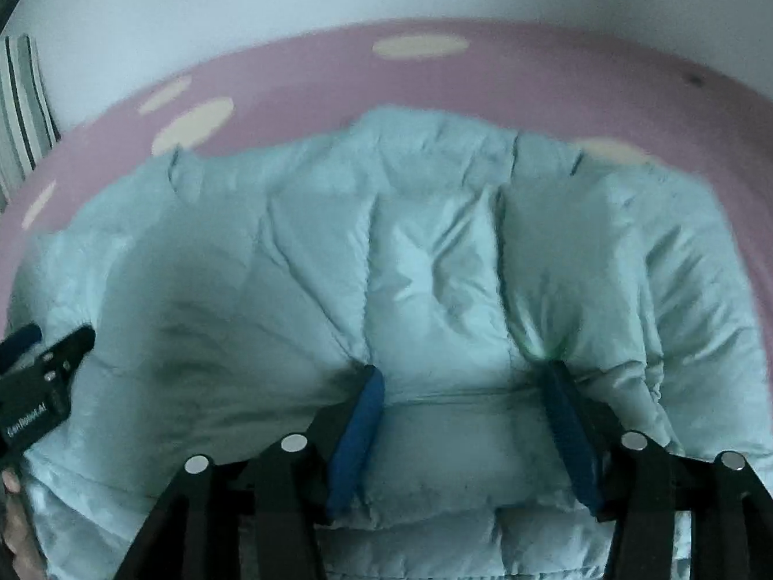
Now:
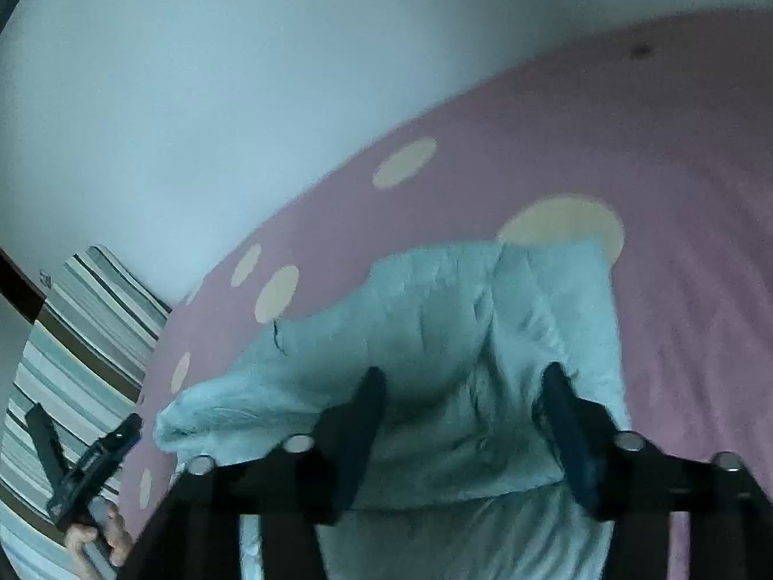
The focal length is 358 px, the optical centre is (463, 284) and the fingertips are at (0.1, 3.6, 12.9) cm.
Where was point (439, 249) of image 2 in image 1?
[478, 122]
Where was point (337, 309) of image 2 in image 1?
[283, 150]
